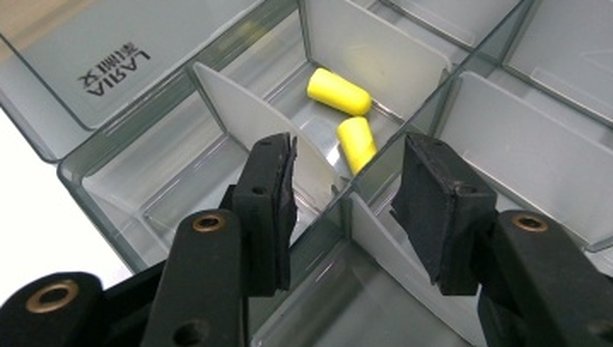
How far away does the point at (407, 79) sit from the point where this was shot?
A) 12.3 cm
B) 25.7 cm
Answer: A
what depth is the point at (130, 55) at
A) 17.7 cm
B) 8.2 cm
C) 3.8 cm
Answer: A
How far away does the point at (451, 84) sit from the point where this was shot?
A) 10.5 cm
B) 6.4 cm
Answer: A
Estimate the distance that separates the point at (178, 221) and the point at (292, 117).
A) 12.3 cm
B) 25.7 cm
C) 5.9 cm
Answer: C
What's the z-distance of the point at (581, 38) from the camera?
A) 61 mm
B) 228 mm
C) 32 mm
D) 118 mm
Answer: D
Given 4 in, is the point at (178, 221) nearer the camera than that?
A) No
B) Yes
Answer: A
